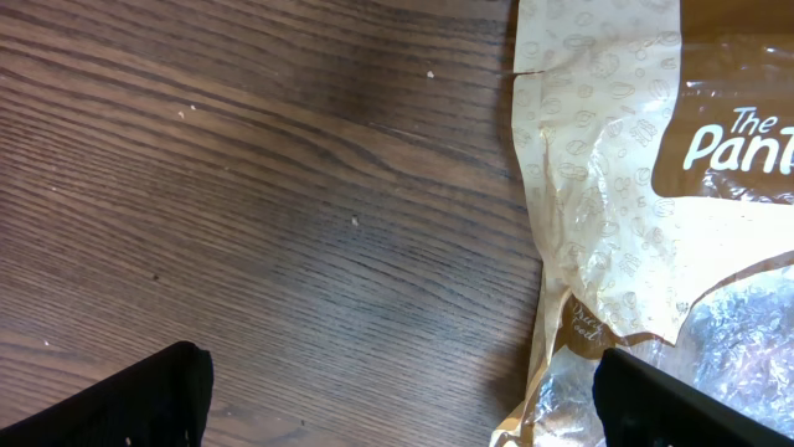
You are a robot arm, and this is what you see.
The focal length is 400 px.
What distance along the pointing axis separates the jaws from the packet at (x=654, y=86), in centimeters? 5
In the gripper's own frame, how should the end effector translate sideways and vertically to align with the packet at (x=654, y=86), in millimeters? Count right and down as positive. [72, -58]
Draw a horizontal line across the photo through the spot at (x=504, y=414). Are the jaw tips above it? yes
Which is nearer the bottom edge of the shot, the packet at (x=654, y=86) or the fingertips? the fingertips
